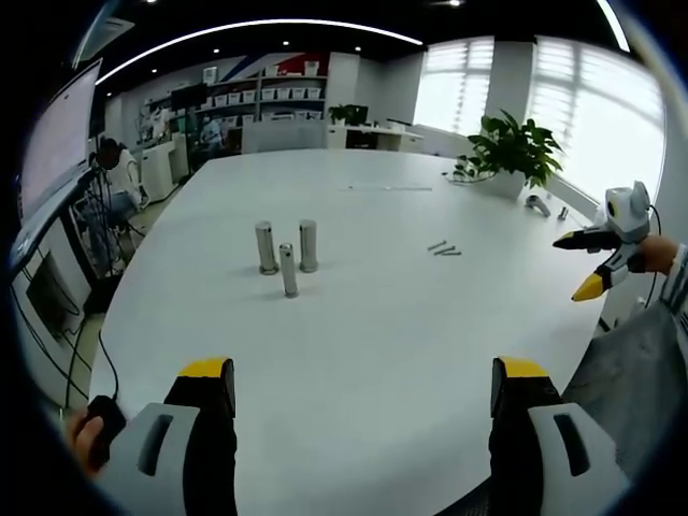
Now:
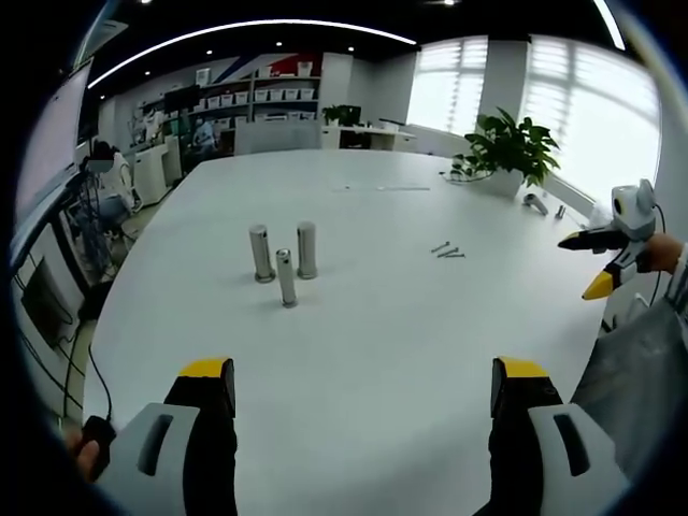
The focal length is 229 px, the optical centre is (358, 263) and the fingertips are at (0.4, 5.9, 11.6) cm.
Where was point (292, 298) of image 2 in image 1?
[294, 290]
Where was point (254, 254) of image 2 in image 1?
[259, 248]
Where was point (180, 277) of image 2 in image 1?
[188, 270]
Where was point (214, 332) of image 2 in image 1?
[219, 322]
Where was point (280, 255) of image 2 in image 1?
[282, 249]
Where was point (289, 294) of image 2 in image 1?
[291, 286]
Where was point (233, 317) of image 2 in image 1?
[238, 308]
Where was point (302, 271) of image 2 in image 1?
[304, 265]
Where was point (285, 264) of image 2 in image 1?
[287, 258]
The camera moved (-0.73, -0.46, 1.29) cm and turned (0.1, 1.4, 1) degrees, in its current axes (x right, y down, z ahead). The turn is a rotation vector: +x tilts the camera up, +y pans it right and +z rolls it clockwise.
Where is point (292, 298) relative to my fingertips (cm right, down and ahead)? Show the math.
Same point in image 1: (294, 290)
Lens distortion: small
Corrected for the turn = (294, 290) rotated by (-0.1, -1.4, -1) degrees = (288, 292)
Parallax in y = 292 - 298 = -6 px, too small to triangulate
Depth ≈ 22.5 cm
Right of the camera ≈ -6.7 cm
Down from the camera ≈ 3.7 cm
From the fingertips = (right, down, depth) - fingertips = (-6.7, 3.7, 22.5) - (0.4, 5.9, 11.6) = (-7.1, -2.2, 10.9) cm
Is that point where the fingertips would close? no
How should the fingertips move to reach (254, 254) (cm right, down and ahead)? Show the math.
Same point in image 1: (259, 248)
Lens distortion: small
Corrected for the turn = (259, 248) rotated by (-0.1, -1.4, -1) degrees = (252, 250)
Parallax in y = 250 - 254 = -4 px, too small to triangulate
Depth ≈ 23.2 cm
Right of the camera ≈ -11.5 cm
Down from the camera ≈ -1.0 cm
From the fingertips = (right, down, depth) - fingertips = (-11.5, -1.0, 23.2) - (0.4, 5.9, 11.6) = (-11.9, -6.9, 11.6) cm
Is that point where the fingertips would close? no
